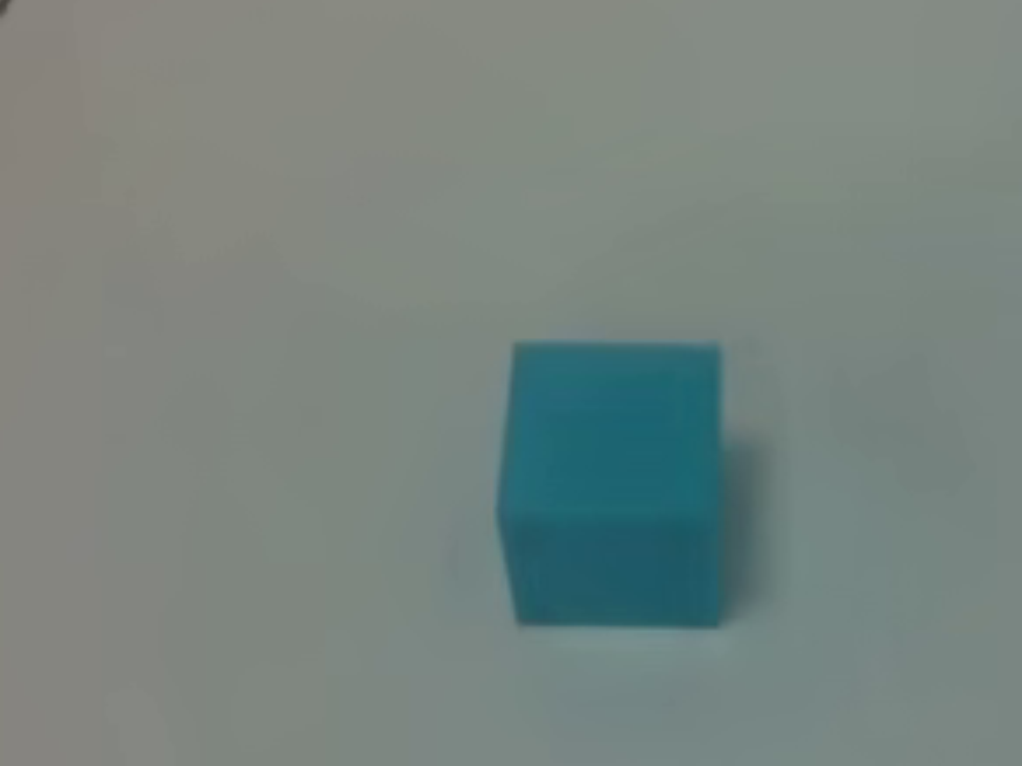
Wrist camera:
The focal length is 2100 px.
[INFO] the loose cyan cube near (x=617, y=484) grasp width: 3.8 cm.
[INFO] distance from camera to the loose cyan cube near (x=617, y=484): 35.8 cm.
